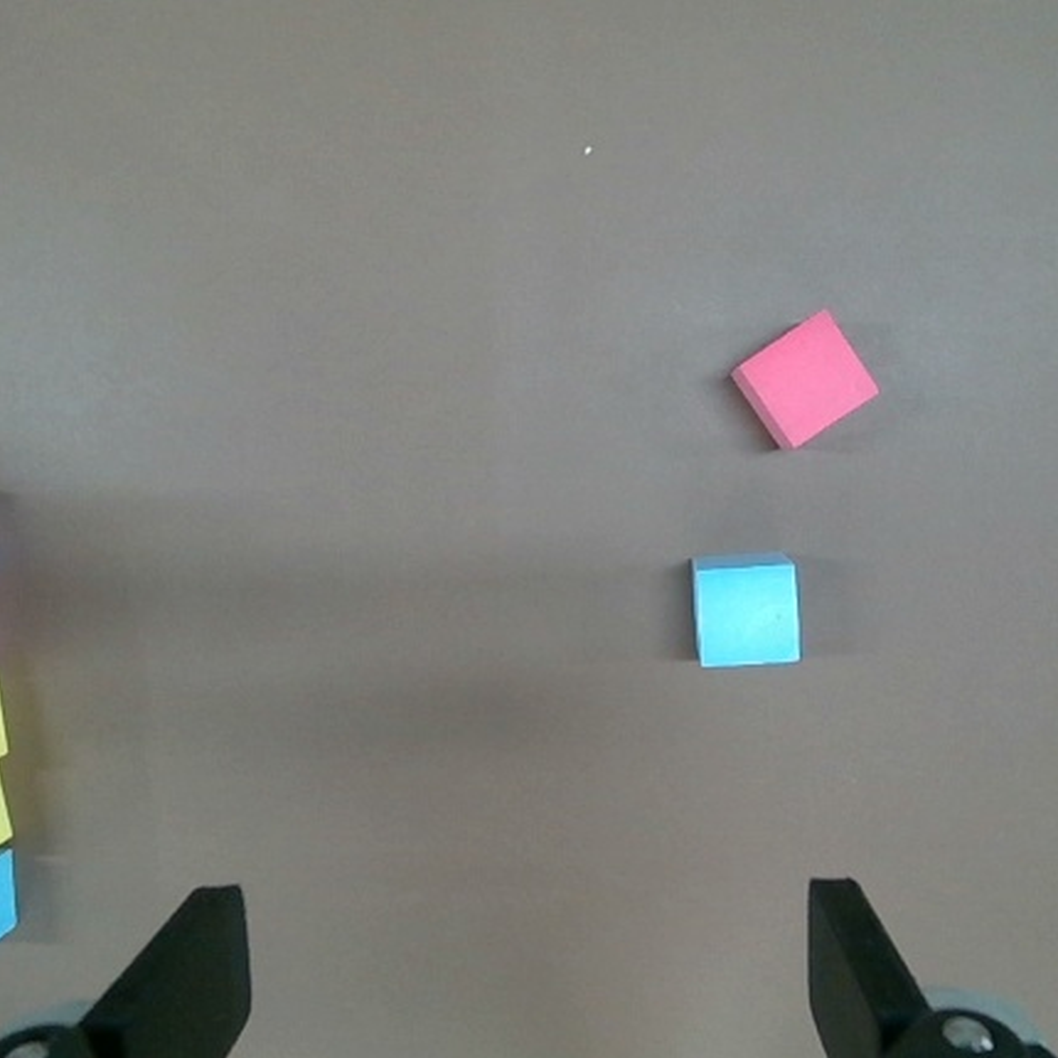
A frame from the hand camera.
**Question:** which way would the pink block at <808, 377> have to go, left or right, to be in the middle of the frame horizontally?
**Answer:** Left.

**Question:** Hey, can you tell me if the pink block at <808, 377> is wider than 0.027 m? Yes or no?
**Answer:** Yes.

